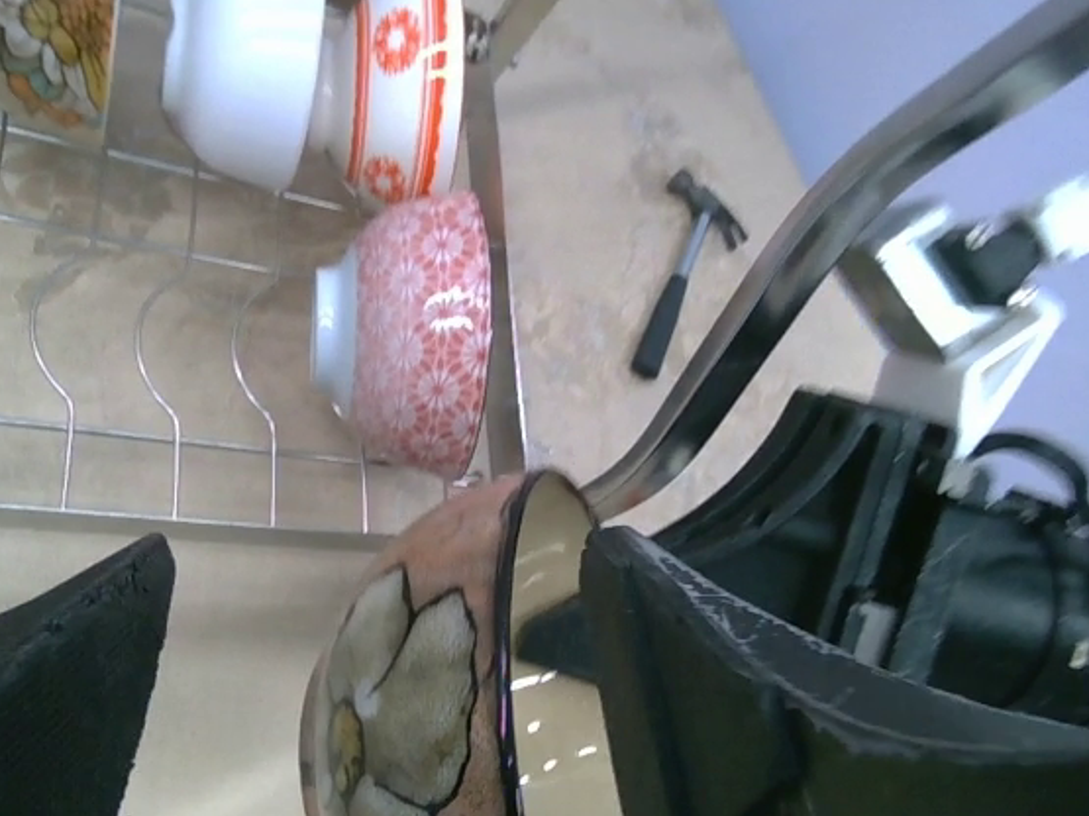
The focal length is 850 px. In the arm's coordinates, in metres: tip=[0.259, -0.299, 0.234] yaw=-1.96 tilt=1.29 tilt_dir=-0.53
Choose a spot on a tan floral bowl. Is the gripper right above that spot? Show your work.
Tan floral bowl: at (456, 750)
Spot straight below the gripper: (169, 678)
Offset right in the picture: about 0.017 m
Offset up in the picture: about -0.033 m
Picture right, in the arm's axes = (cos(yaw), sin(yaw)) = (cos(-1.96), sin(-1.96)) = (-0.379, -0.925)
Picture up, in the arm's axes = (-sin(yaw), cos(yaw)) = (0.925, -0.379)
Move = offset right * picture right + offset up * picture up = 0.017 * (-0.379, -0.925) + (-0.033) * (0.925, -0.379) = (-0.037, -0.003) m
Target = tip + move = (0.259, -0.299) + (-0.037, -0.003) = (0.222, -0.302) m
Length of the move = sqrt((-0.037)^2 + (-0.003)^2) = 0.037 m
Lined up (within 0.02 m)? 0.037 >= 0.02, so no
